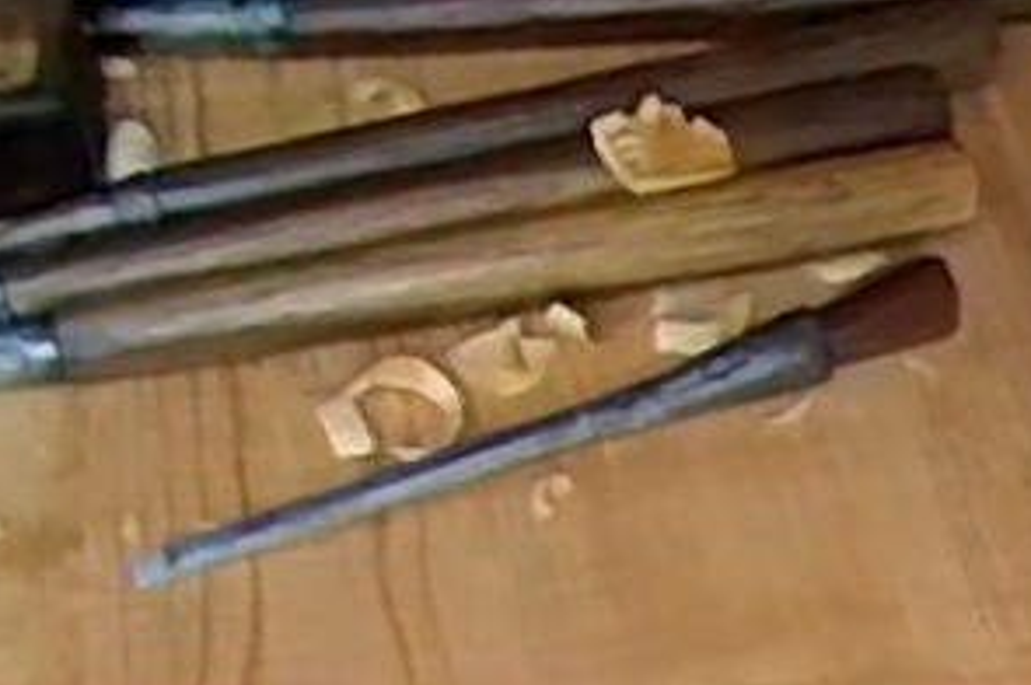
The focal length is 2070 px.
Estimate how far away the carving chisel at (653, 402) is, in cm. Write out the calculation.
Edge pixels: (133, 584), (959, 289)
Actual span ≈ 14.7 cm
Apparent span = √((959 − 133)² + (584 − 289)²) = 877 px
Depth = focal length × actual span / apparent span = 2070 × 14.7 / 877 = 34.7 cm
